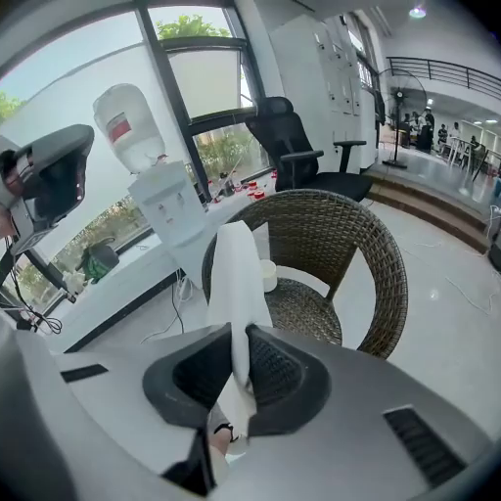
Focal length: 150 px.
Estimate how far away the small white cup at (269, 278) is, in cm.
53.5
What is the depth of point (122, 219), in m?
1.12
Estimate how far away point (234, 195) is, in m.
1.31
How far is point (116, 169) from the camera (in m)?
0.89
